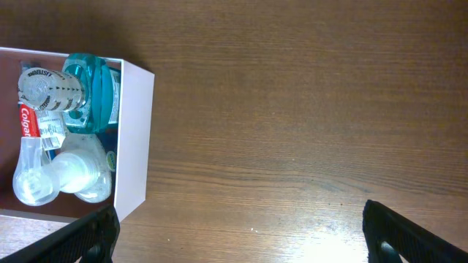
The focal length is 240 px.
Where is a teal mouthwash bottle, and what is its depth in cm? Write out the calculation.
Pixel: (77, 90)
Opposite edges: (18, 93), (119, 93)
Apparent size = 119 - 18 = 101 px
Actual size ~ 8.8 cm
Distance = focal length * actual size / apparent size = 240 * 8.8 / 101 = 20.9 cm
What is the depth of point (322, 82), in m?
0.338
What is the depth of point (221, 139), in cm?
34.9
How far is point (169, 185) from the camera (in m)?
0.357
